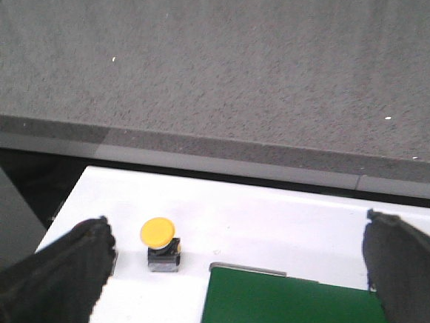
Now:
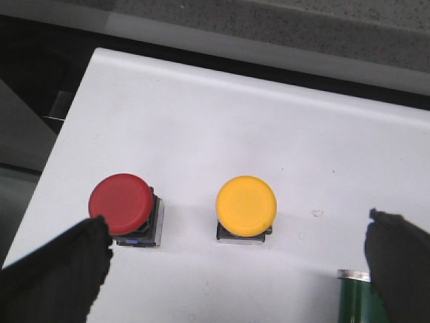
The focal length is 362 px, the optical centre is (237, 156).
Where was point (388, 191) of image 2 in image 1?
[261, 236]
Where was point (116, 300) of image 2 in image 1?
hidden
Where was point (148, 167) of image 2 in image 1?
hidden
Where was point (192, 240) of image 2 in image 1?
[134, 272]
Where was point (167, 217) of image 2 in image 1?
[120, 259]
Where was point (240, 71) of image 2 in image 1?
[174, 174]
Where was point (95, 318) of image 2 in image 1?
hidden
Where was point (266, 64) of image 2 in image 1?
[189, 168]
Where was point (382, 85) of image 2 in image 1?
[258, 176]
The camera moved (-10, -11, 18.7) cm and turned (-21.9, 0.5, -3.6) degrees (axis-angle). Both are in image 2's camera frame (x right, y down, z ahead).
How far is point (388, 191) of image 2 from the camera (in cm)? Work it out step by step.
Same point in image 1: (261, 236)
Lens distortion: small
With the camera's turn undone = (261, 236) rotated by (21.9, -0.5, 3.6) degrees = (257, 97)
Disparity in x = 257 - 388 = -131 px
Pixels from centre = 257 - 237 = 20 px
Depth = (focal length * move right - pixels from centre * move ahead) / disparity = (362 * (-10) - 20 * 18.7) / (-131) = (-3620 - 374) / (-131) = -3994 / (-131) = 30.5 cm
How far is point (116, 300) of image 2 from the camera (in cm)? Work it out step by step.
Same point in image 1: hidden, so can't triangulate
Depth: about 26.9 cm
